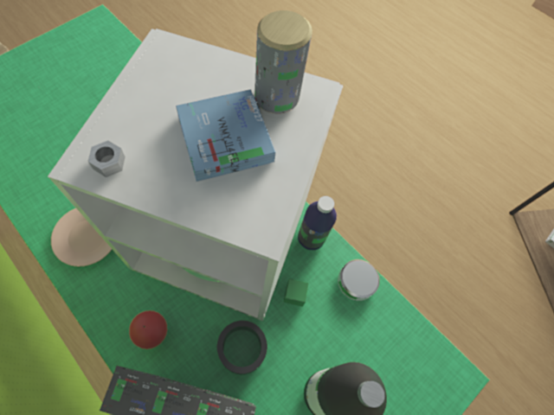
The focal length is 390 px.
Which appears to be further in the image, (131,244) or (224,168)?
(131,244)

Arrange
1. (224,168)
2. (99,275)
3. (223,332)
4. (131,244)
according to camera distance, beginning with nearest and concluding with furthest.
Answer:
1. (224,168)
2. (131,244)
3. (223,332)
4. (99,275)

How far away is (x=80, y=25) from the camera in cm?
117.6

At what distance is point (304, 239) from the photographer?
2.889ft

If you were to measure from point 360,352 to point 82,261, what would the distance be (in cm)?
63.1

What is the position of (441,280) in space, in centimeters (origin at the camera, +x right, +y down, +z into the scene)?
(68.9, 30.9, 170.9)

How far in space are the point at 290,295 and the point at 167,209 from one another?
0.42 metres

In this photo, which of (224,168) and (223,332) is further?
(223,332)

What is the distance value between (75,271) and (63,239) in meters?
0.08

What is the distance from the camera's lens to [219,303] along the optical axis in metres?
0.84

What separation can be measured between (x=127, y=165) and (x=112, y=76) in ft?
2.38

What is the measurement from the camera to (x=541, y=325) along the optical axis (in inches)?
65.39

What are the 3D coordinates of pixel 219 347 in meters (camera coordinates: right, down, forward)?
(-0.113, 0.275, 0.762)

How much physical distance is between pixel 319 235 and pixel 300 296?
13.3 cm

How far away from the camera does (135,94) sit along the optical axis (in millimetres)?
560

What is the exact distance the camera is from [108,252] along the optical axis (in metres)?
0.86

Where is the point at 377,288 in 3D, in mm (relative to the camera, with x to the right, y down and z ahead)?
(215, 174, 859)

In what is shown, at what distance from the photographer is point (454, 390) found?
0.81 meters

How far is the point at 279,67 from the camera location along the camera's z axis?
0.48 metres

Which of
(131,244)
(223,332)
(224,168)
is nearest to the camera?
(224,168)

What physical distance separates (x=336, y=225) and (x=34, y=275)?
51.33 inches

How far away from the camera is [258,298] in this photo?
0.85 metres
